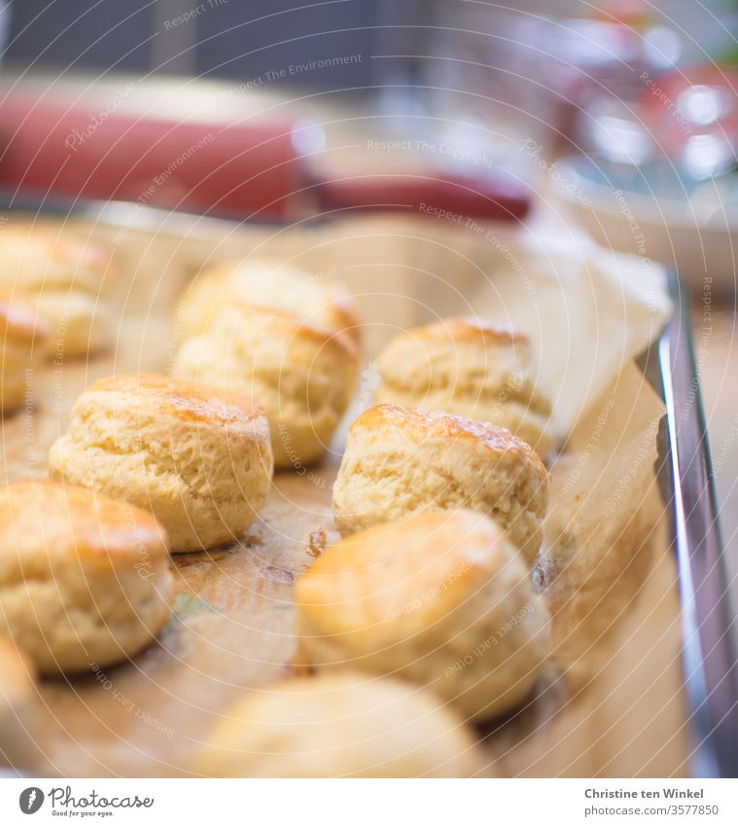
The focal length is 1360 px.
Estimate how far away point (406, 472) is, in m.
0.40
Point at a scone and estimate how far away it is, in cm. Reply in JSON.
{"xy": [340, 733], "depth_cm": 30.3}
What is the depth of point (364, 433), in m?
0.42
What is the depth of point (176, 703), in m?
0.34
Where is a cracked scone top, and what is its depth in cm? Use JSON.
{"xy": [429, 609], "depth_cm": 32.6}
